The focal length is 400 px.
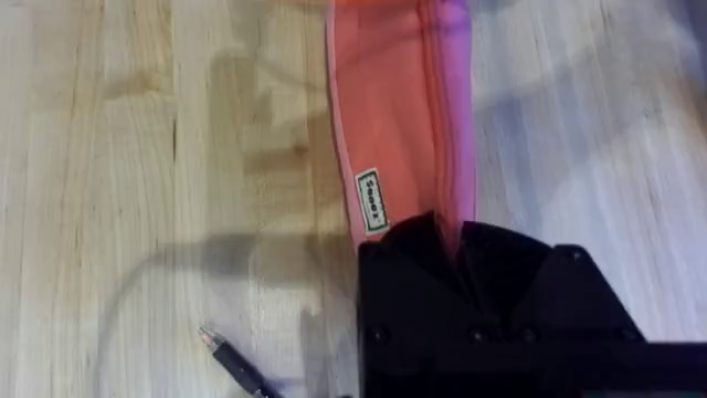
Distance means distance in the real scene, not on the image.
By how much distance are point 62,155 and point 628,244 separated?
39.4 centimetres

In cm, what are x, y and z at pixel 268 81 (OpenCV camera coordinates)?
(-5.8, -8.7, 28.8)

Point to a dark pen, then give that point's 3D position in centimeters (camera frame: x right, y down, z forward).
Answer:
[230,363], at (-7.2, 9.5, 24.0)

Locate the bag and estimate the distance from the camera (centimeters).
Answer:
[392,111], 21.4 centimeters

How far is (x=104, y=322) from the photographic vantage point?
246mm

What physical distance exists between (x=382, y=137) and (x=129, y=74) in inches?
7.43

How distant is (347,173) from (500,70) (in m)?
0.160

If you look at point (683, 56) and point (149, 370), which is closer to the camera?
point (149, 370)

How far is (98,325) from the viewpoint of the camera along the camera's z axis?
0.806ft

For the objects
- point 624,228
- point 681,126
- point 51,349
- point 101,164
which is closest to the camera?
point 51,349

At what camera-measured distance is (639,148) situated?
306mm

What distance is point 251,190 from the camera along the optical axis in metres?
0.271

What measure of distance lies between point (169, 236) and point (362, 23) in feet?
0.584

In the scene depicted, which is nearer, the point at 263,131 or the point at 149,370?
the point at 149,370

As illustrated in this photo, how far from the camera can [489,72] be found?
307mm

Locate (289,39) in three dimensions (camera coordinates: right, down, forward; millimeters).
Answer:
(-44, -121, 296)

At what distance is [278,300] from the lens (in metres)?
0.258

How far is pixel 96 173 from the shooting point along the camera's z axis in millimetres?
264

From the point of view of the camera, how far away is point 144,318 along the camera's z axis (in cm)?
24.9
